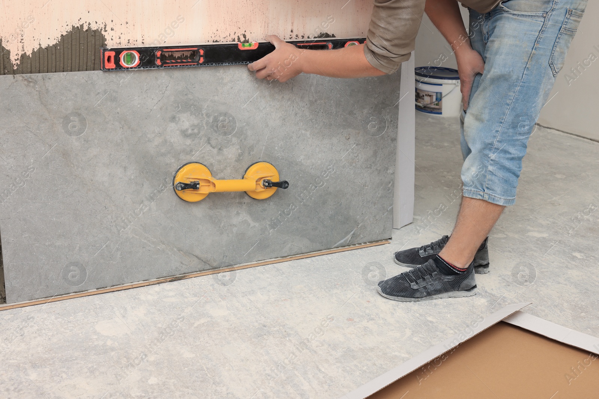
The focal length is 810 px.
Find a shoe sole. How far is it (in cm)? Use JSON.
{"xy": [437, 296], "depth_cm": 230.1}
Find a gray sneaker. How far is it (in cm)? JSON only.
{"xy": [435, 249], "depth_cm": 246.8}
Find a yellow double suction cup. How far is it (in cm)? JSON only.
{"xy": [206, 184], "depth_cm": 223.2}
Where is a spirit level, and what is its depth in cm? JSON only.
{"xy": [205, 54], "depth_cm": 213.8}
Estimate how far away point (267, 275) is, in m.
2.36
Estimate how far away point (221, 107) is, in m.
2.21
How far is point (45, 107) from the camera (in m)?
2.04
